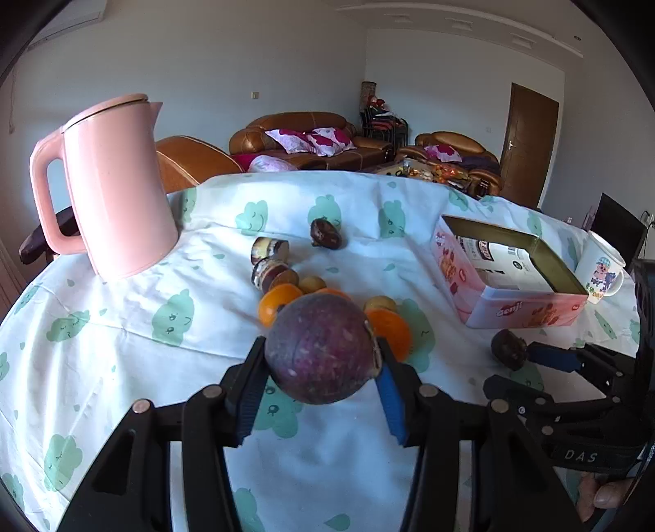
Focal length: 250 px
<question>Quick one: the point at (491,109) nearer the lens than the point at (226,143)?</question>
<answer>no</answer>
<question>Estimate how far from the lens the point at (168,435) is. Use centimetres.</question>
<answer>6 centimetres</answer>
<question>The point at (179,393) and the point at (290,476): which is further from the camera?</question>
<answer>the point at (179,393)</answer>
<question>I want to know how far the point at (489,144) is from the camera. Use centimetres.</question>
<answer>294 centimetres</answer>
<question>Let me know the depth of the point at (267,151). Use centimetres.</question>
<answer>211 centimetres</answer>
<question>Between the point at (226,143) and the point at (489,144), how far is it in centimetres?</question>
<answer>390 centimetres</answer>
